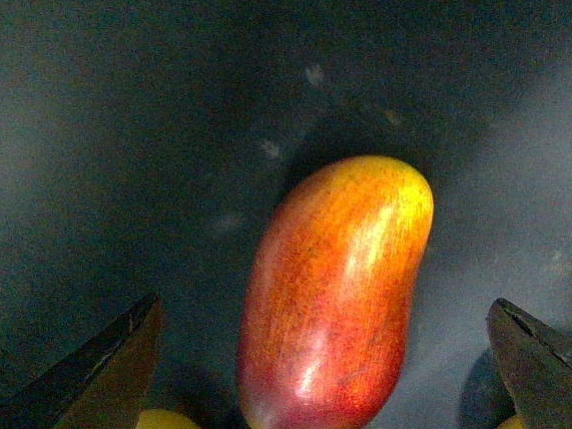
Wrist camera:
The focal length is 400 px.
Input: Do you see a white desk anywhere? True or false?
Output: false
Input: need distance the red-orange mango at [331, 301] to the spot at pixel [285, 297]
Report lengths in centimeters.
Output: 1.6 cm
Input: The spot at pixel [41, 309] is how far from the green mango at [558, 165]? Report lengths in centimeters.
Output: can't see any green mango
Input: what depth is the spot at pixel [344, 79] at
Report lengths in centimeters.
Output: 17.2 cm
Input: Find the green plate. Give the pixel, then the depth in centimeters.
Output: not visible
